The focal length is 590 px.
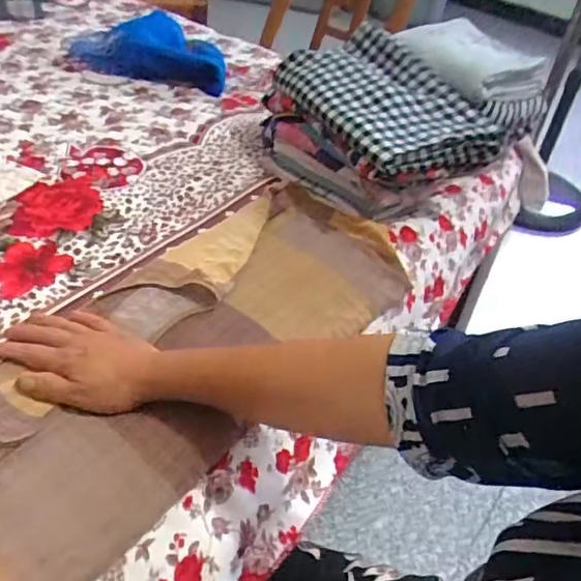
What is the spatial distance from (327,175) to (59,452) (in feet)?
1.43

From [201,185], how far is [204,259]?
17.1 centimetres

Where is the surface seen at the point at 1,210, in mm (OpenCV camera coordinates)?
(-326, -90, 667)

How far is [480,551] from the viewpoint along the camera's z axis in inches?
36.92

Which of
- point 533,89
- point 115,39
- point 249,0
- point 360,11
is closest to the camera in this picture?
point 533,89

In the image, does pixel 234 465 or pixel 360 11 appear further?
pixel 360 11

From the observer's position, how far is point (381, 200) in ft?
2.19

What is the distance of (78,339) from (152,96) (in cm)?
53.0

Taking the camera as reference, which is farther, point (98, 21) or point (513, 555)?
point (98, 21)

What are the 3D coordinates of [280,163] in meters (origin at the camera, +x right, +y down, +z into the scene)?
(-0.013, -0.162, 0.750)

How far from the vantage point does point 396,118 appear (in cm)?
66.6

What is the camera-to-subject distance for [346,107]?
0.68 meters

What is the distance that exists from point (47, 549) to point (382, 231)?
18.07 inches

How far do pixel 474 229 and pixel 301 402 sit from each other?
447 millimetres

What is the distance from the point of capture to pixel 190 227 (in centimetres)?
67.7

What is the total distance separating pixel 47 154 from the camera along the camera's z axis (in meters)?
0.76

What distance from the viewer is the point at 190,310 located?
1.840 ft

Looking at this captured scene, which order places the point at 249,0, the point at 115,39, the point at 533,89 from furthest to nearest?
the point at 249,0 → the point at 115,39 → the point at 533,89

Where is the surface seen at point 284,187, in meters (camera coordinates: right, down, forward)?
(-0.008, -0.124, 0.717)

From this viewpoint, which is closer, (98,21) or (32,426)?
(32,426)

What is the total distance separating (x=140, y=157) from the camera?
0.78 m

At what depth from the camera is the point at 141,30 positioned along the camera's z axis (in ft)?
3.33

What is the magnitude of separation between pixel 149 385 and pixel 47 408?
0.09 metres
